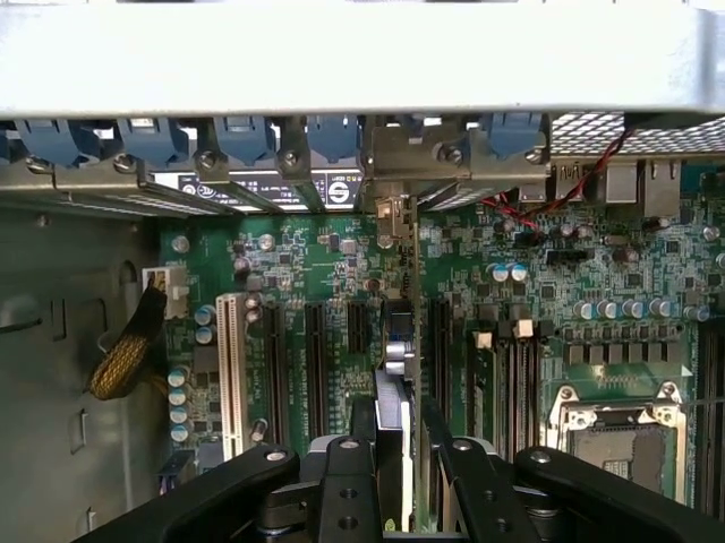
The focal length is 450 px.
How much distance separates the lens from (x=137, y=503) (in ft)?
0.66

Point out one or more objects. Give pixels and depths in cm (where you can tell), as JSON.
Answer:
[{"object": "gpu", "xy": [407, 375]}, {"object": "motherboard", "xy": [634, 266], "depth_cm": 22.8}]

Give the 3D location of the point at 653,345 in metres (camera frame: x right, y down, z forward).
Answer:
(0.148, 0.035, 0.223)

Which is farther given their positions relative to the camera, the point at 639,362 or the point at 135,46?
the point at 639,362

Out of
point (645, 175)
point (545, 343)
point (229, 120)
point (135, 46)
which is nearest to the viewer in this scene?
point (135, 46)

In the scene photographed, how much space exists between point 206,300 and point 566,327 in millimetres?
183

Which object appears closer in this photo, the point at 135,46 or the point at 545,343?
the point at 135,46

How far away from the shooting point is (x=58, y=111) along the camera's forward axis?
0.07 m

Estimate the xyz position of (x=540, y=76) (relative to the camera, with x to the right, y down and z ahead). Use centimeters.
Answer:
(2.8, -3.2, 7.0)

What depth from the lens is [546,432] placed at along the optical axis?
0.23 metres

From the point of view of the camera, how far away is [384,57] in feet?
0.22

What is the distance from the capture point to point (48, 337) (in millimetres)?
146

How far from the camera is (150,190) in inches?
4.67

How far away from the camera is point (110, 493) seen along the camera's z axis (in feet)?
0.59

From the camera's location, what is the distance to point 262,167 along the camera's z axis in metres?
0.11

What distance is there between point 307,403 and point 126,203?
0.13 metres

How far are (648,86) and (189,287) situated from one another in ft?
0.66

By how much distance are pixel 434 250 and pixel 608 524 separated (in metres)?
0.15
